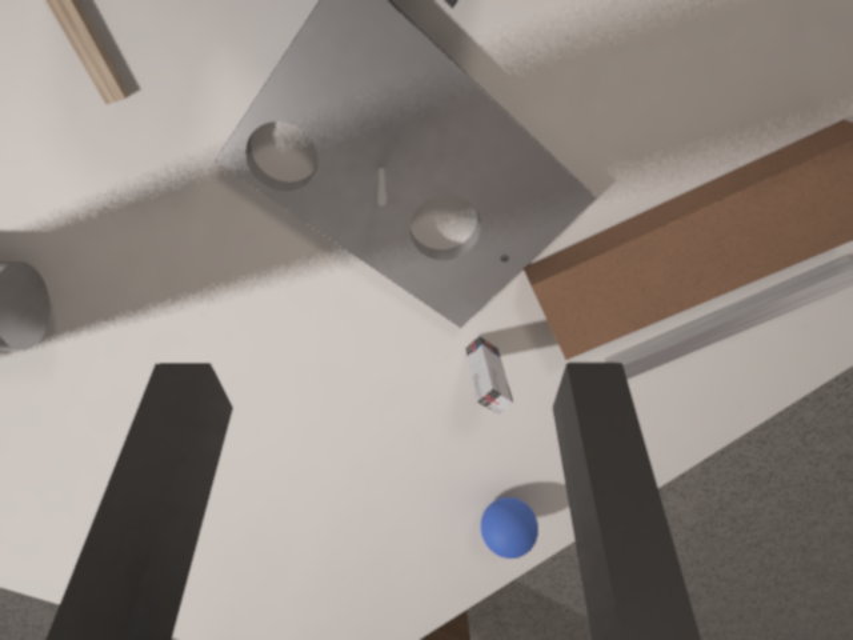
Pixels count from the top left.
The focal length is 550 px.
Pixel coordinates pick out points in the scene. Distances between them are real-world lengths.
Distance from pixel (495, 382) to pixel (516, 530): 19.5 cm
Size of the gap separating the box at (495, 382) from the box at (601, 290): 4.5 cm
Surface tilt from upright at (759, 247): 90°
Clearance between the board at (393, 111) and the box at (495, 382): 2.5 cm
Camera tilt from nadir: 35°
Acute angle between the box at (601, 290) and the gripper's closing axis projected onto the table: 27°
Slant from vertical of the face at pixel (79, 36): 90°
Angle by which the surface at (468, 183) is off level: 0°
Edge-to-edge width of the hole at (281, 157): 4.3 cm
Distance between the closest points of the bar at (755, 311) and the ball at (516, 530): 16.0 cm
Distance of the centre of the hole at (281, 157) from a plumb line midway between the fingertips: 6.8 cm
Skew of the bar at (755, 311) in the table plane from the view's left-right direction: 28°
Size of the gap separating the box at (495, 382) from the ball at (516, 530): 16.5 cm
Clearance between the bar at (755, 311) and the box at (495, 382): 9.3 cm
